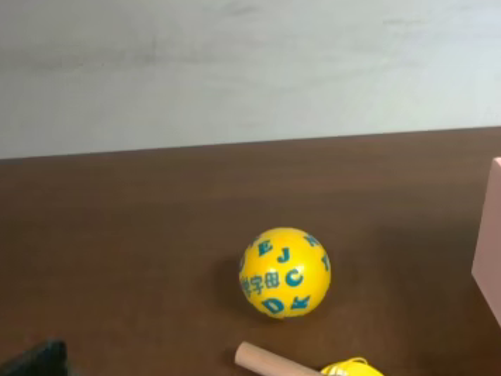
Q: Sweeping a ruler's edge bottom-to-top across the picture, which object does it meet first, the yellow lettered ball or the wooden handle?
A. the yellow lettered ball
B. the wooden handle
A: B.
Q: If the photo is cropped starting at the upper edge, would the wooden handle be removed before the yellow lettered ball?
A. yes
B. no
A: B.
